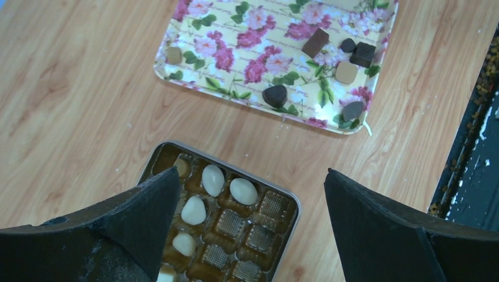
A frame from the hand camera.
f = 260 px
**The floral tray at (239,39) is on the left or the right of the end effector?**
left

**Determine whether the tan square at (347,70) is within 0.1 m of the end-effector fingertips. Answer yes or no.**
No.

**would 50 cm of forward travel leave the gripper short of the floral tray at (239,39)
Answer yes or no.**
No.

